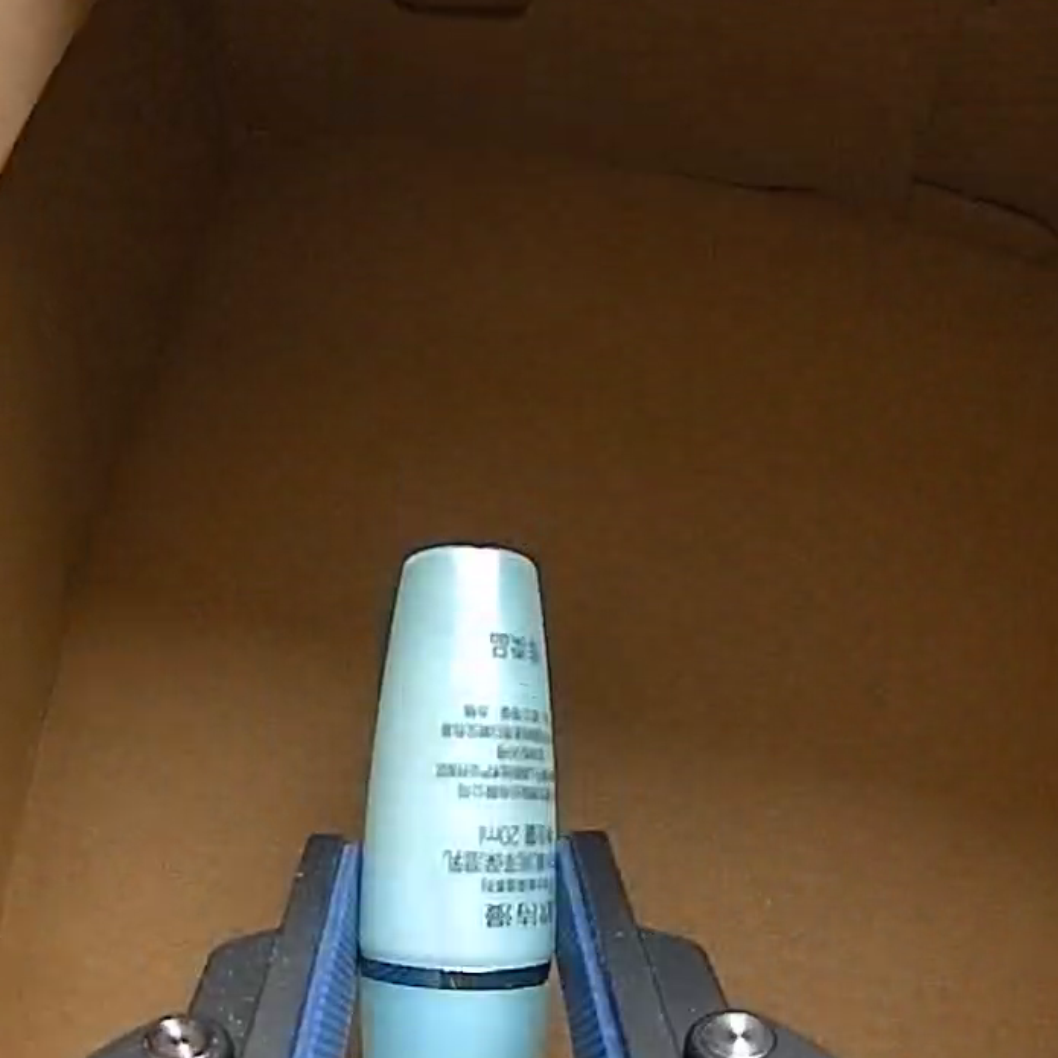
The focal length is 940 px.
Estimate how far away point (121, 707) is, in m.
0.17
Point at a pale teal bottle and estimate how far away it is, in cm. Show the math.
Pixel: (462, 804)
Opposite edges: (362, 870), (552, 877)
Size in the image = sqrt((552 - 362)^2 + (877 - 870)^2) = 190 px
Physical size ≈ 2.4 cm
Depth = focal length * physical size / size in the image = 940 * 2.4 / 190 = 11.9 cm
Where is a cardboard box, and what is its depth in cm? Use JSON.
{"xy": [1020, 289], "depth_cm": 15.2}
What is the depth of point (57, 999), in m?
0.16
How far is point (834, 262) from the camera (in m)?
0.16
